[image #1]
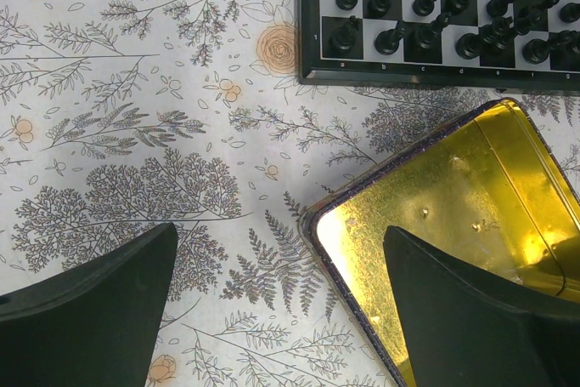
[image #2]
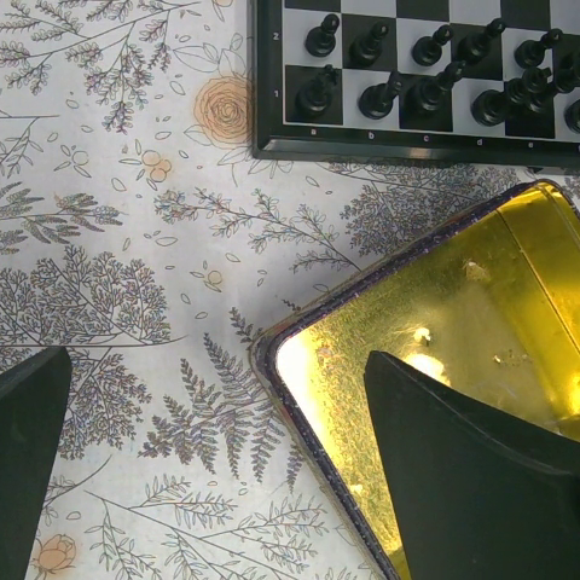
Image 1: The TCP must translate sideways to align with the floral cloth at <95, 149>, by 13.3 centimetres left.
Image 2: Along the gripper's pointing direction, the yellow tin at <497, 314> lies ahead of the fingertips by 10.0 centimetres.
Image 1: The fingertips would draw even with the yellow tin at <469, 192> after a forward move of 10.2 centimetres.
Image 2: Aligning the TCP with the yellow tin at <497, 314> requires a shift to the right.
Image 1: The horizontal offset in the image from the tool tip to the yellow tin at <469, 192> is 14.7 centimetres right.
